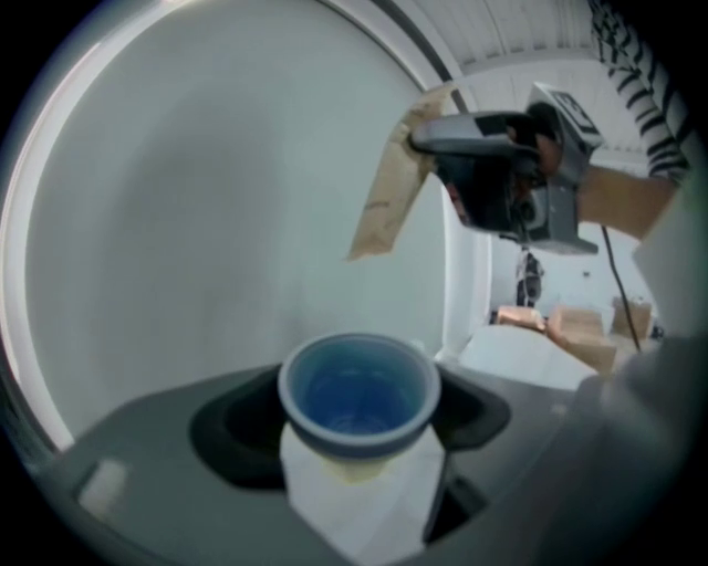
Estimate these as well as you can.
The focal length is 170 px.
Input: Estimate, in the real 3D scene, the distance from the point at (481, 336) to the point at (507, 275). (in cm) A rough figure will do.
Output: It's about 246 cm.
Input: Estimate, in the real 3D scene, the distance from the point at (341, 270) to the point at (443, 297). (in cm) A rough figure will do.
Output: It's about 92 cm.
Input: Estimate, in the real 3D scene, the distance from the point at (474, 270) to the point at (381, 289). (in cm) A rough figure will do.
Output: It's about 83 cm.
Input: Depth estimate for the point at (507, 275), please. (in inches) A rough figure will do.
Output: About 101 in from the camera.
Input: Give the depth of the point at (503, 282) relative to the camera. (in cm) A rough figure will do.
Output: 260 cm from the camera.
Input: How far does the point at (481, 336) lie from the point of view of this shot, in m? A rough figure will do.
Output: Close to 1.12 m.
